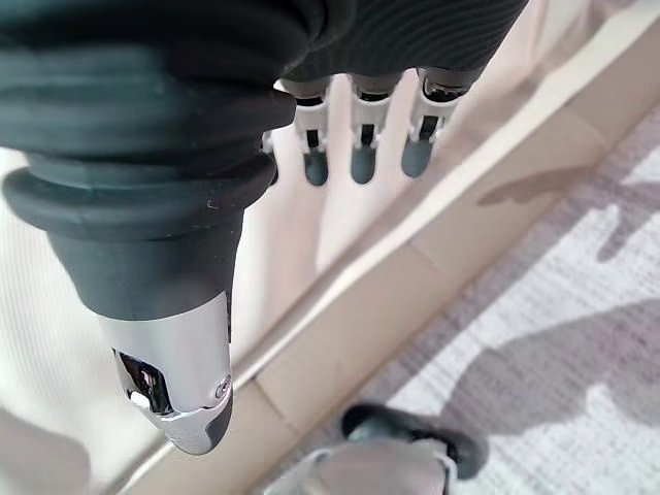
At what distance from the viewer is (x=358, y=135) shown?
16.2cm

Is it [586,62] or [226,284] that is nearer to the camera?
[226,284]

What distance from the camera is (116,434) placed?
27.3 centimetres

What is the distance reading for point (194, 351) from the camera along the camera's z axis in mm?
58

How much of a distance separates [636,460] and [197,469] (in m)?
0.55

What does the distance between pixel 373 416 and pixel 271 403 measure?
248 mm

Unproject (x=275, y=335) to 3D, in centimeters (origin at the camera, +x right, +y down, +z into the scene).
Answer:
(-3.9, 7.1, 31.9)

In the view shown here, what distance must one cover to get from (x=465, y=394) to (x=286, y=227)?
0.41 m

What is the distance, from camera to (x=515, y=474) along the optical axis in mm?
450

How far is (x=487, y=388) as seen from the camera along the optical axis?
1.609 ft

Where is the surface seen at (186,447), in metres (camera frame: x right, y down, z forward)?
(-0.030, 0.042, 0.075)

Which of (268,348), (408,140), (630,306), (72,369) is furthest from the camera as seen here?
(630,306)

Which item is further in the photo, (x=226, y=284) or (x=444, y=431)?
(x=444, y=431)

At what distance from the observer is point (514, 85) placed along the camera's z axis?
320 mm

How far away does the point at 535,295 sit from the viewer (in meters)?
0.52

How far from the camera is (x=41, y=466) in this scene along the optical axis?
25.1 cm

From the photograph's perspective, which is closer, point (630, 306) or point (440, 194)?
point (440, 194)

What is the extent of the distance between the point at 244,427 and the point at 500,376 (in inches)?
15.09

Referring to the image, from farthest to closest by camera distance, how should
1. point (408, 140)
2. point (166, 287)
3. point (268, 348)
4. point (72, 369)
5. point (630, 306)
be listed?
point (630, 306)
point (268, 348)
point (72, 369)
point (408, 140)
point (166, 287)

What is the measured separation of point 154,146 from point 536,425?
0.59 metres

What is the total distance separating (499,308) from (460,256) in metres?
0.25

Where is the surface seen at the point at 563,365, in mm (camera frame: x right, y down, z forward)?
(361, 149, 478)

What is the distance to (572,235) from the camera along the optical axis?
21.04 inches
